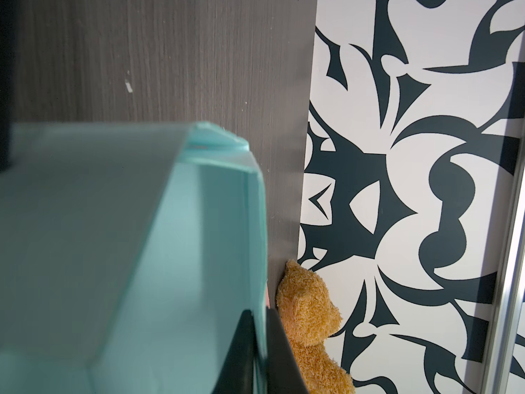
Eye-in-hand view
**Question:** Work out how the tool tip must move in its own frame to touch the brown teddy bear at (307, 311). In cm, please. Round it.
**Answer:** right: 8 centimetres, down: 27 centimetres, forward: 20 centimetres

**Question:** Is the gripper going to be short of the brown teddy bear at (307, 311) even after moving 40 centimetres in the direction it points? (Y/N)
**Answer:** N

